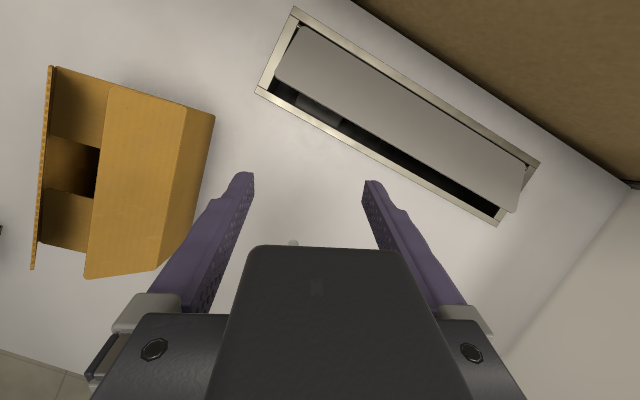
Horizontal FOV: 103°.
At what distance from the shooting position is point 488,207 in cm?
44.8

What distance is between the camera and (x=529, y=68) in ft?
0.991

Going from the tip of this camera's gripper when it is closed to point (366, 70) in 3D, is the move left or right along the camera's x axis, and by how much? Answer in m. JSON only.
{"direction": "right", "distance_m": 0.071}

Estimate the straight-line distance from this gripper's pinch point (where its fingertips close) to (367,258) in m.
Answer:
0.122

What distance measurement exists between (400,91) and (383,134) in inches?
2.94

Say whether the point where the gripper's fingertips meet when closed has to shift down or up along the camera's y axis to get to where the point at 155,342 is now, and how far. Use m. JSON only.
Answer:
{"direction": "down", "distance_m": 0.037}

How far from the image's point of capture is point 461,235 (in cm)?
42.7

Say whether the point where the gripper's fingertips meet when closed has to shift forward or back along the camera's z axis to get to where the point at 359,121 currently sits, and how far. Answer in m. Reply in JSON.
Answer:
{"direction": "forward", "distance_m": 0.170}

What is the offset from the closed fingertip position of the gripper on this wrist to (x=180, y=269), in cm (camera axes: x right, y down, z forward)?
(-3.9, 3.1, -8.5)

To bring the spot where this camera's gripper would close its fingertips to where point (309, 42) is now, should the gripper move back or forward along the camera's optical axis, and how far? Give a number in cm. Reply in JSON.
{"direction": "forward", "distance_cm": 17.0}

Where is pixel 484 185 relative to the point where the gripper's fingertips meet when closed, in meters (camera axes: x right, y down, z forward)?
(0.248, -0.013, 0.208)

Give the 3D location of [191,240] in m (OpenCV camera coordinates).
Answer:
(-0.049, 0.015, 0.098)

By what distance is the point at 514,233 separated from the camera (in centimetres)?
43.4

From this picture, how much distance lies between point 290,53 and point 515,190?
0.383 metres

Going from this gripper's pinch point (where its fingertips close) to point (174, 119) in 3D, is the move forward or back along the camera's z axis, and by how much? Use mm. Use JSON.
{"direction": "forward", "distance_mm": 94}

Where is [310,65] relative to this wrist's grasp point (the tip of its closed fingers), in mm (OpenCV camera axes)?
(-5, -166, 165)

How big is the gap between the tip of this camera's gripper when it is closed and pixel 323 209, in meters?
0.234

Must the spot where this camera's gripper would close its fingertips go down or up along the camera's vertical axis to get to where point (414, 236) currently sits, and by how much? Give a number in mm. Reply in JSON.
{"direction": "down", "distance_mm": 24}

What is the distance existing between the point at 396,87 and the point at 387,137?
0.260ft

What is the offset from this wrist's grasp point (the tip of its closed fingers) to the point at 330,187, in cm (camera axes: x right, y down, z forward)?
(2.3, -1.1, 22.5)
